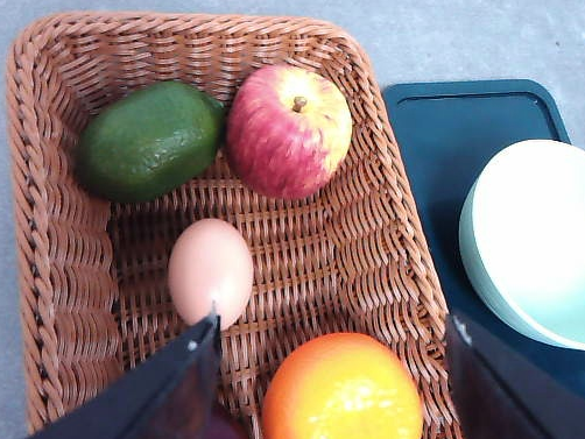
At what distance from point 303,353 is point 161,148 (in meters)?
0.126

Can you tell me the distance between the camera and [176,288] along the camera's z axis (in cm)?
27.6

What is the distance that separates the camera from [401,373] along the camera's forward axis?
0.260 meters

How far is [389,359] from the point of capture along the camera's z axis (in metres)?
0.261

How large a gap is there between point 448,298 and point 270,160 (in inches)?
6.36

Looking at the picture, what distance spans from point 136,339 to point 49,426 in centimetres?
21.5

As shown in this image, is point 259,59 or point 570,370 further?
point 570,370

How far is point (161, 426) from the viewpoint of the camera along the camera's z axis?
0.310 ft

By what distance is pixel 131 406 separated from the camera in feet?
0.294

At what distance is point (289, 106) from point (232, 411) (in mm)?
166

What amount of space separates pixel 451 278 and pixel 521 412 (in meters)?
0.288

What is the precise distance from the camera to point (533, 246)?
0.381m

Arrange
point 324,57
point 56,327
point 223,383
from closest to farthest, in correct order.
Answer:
point 56,327 < point 223,383 < point 324,57

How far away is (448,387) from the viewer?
27.3cm

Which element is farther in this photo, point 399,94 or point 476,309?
point 399,94

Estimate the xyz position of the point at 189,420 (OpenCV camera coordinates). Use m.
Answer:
(-0.020, 0.039, 0.107)

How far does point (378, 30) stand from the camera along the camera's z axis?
0.425 m

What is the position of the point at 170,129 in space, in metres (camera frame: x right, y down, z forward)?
(-0.062, -0.046, 0.278)

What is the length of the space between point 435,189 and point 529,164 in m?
0.068

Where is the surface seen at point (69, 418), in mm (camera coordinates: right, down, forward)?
(-34, 31, 87)

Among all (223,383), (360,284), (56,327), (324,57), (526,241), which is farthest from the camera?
(526,241)

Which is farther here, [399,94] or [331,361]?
[399,94]

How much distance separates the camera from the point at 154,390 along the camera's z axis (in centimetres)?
9.5
